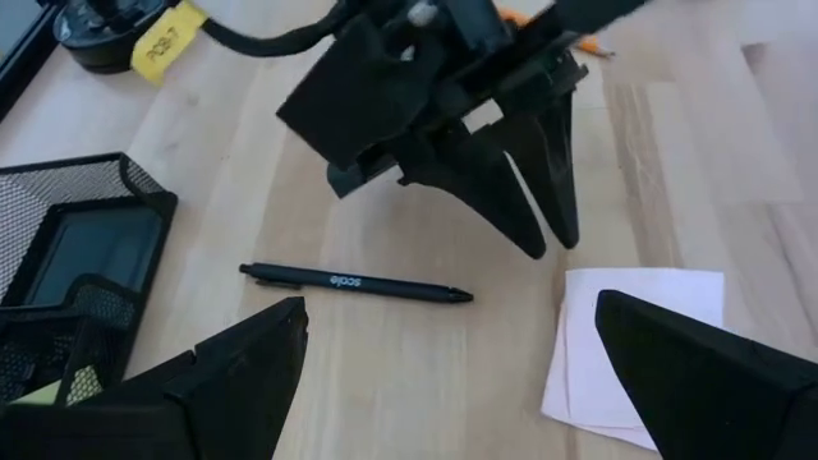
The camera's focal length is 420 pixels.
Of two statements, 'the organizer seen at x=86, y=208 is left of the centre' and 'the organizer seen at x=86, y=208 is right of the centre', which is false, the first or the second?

the second

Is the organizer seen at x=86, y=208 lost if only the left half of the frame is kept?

no

